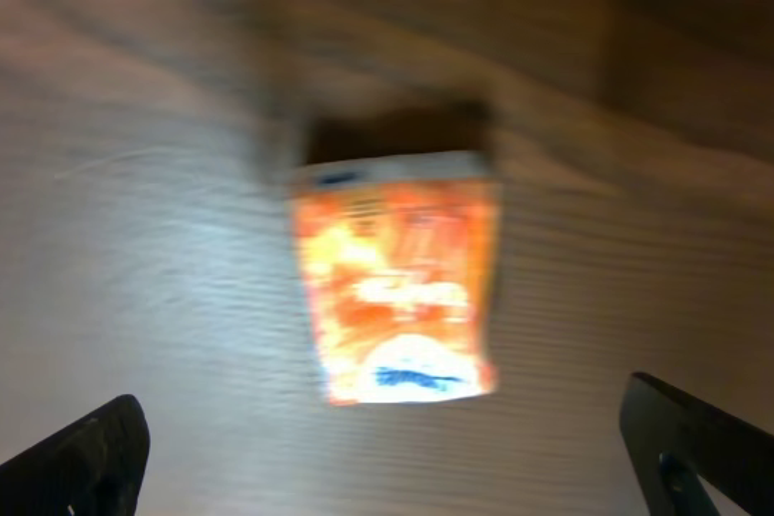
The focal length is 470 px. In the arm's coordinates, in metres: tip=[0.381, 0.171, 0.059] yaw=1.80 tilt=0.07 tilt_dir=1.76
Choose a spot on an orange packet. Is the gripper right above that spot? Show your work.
Orange packet: at (399, 212)
Spot straight below the gripper: (361, 319)
Offset right in the picture: about 0.009 m
Offset up in the picture: about 0.032 m
Picture right, in the arm's axes = (cos(yaw), sin(yaw)) = (cos(1.80), sin(1.80)) = (-0.227, 0.974)
Picture up, in the arm's axes = (-sin(yaw), cos(yaw)) = (-0.974, -0.227)
Move = offset right * picture right + offset up * picture up = 0.009 * (-0.227, 0.974) + 0.032 * (-0.974, -0.227) = (-0.033, 0.002) m
Goal = tip + move = (0.381, 0.171) + (-0.033, 0.002) = (0.348, 0.173) m
Length of the move = sqrt((-0.033)^2 + 0.002^2) = 0.033 m
Lined up (within 0.02 m)? 0.033 >= 0.02, so no
